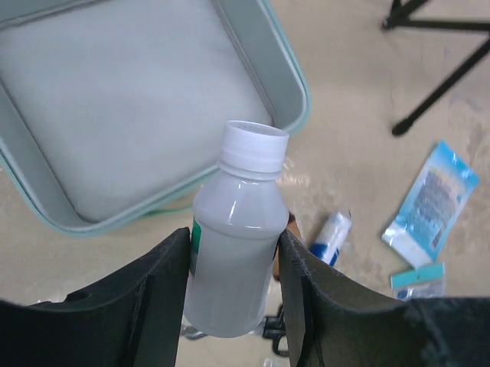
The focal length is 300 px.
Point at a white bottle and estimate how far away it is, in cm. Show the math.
Location: (240, 210)
Endpoints: (193, 226), (280, 233)
Size in the image = √((280 - 193)² + (233 - 226)²) = 87 px
True size ≈ 3.8 cm
Distance = focal length · true size / size in the image = 300 · 3.8 / 87 = 13.1 cm
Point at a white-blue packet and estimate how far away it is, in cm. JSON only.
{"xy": [445, 183], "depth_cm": 41.9}
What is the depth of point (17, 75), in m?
0.279
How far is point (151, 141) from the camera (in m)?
0.311
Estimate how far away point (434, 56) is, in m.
0.442
